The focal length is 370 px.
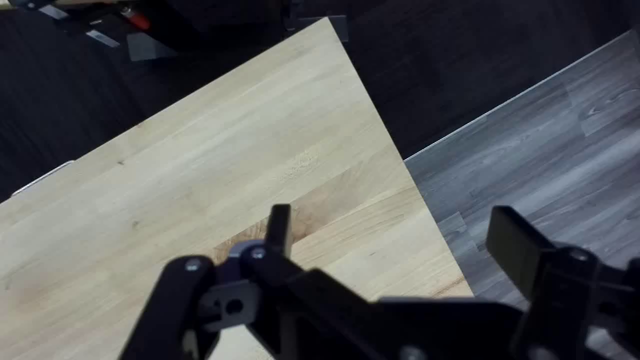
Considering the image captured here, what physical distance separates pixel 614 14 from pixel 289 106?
4.987 ft

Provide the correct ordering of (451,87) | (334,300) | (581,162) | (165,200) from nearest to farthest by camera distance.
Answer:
1. (334,300)
2. (165,200)
3. (451,87)
4. (581,162)

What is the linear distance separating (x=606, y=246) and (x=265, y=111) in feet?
5.38

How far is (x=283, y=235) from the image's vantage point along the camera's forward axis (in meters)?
0.13

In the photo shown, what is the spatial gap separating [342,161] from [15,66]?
51.66 inches

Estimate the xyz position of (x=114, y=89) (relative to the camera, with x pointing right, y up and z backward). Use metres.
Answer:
(-0.689, 0.305, -1.219)

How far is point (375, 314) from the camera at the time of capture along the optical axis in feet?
0.27

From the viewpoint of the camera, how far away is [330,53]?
0.40 m

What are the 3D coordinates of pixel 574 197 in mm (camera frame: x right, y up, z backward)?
(977, -64, -1421)

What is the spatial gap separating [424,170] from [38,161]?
1.34 metres

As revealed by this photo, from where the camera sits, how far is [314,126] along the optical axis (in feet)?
1.33

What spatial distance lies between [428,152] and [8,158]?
1.44 meters

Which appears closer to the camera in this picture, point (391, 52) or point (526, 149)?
point (391, 52)

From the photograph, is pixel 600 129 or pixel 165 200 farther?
pixel 600 129

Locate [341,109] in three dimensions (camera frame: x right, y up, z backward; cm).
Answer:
(2.1, 7.9, -40.7)

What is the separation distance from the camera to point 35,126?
1.22 metres

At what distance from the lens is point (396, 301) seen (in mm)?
99

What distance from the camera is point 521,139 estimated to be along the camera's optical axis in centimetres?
136.5

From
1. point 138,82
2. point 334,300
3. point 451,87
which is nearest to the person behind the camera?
point 334,300

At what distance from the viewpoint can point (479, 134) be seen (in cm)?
134.7

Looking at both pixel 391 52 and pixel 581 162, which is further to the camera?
pixel 581 162

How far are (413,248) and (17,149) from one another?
138.6cm

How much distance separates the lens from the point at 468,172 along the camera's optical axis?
1366 mm
